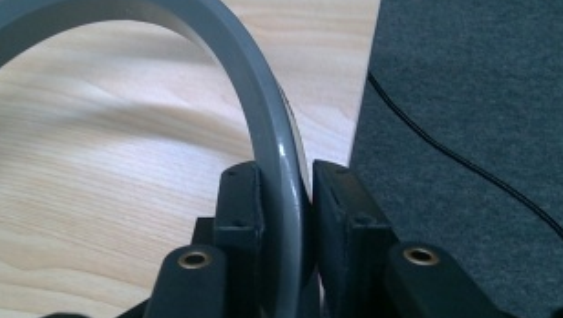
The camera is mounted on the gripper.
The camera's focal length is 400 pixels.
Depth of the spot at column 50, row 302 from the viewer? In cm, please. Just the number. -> 17.8
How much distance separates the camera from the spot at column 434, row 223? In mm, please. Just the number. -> 825
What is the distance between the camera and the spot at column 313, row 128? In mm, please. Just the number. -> 199
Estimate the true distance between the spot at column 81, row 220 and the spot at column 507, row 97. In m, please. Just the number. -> 0.957
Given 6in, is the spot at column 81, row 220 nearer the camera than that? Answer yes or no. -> No.
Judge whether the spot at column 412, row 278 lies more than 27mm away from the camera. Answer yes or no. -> Yes.
